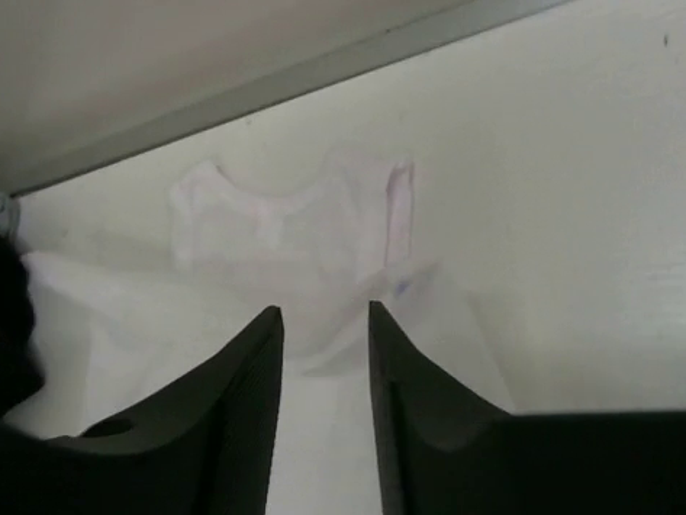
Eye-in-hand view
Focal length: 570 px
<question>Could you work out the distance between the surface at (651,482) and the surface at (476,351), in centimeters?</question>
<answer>25.7</answer>
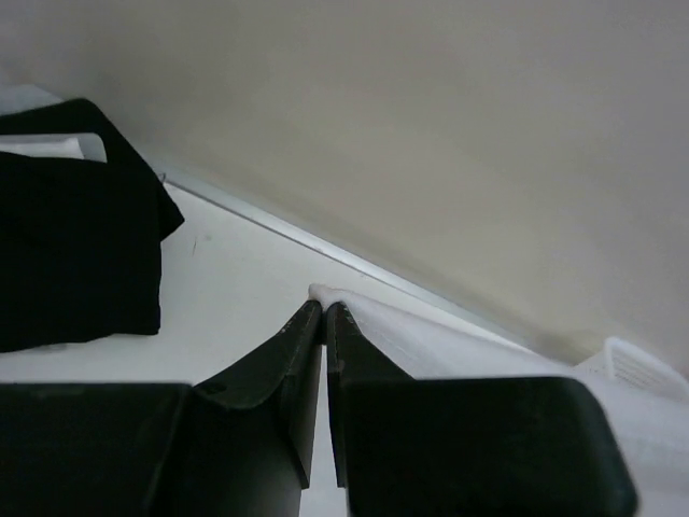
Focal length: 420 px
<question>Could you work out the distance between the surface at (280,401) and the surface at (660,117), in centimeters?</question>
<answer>41.7</answer>
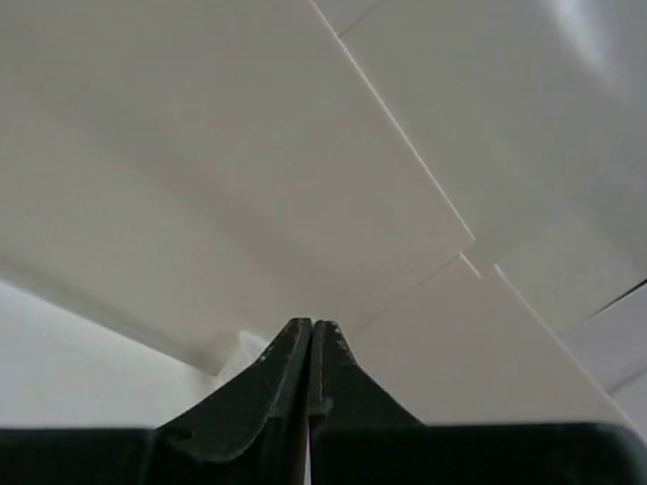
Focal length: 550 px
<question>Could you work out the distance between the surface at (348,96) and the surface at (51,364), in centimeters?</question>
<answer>52.6</answer>
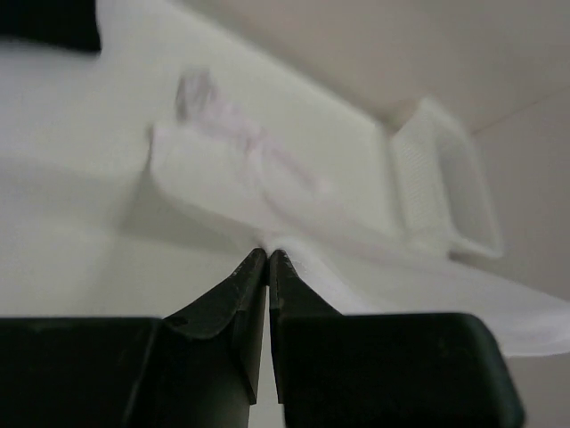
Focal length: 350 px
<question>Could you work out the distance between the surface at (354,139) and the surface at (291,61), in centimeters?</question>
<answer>21.8</answer>
